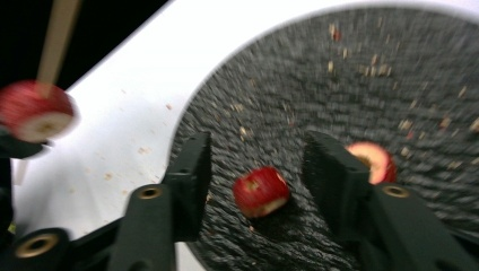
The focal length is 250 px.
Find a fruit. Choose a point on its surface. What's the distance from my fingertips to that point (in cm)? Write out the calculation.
Where the fingertips would meet: at (258, 149), depth ≈ 11.2 cm
Fruit: at (260, 189), depth ≈ 13.1 cm
Ahead = object depth − fingertip depth = 13.1 − 11.2 = 1.9 cm
Right of the fingertips ≈ 0.3 cm
Down from the fingertips ≈ 2.2 cm
Straight-line distance = √(ahead² + right² + down²) = √(1.9² + 0.3² + 2.2²) = 2.9 cm
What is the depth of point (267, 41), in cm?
21.3
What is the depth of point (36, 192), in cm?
29.2
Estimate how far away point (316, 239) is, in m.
0.118
